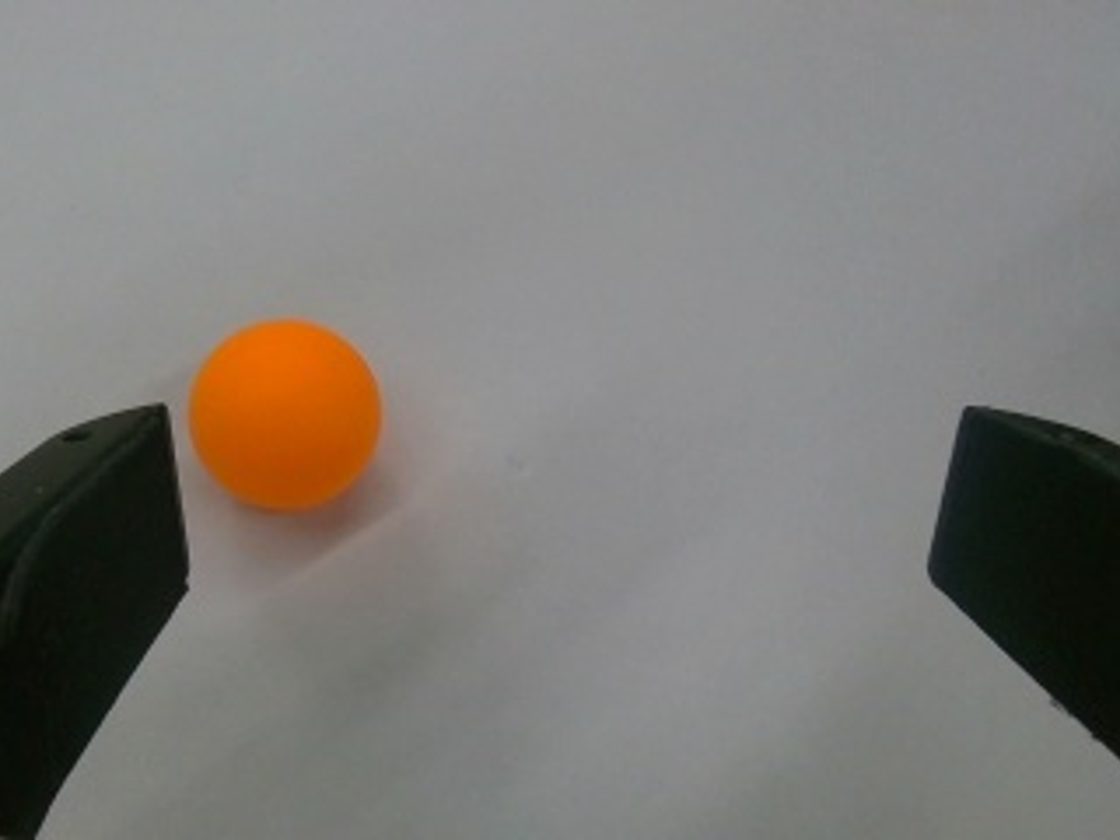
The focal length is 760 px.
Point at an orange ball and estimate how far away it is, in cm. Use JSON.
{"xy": [281, 404], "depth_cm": 15.0}
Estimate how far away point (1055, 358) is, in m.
0.221
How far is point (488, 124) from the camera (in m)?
0.248
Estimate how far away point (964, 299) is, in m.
0.229
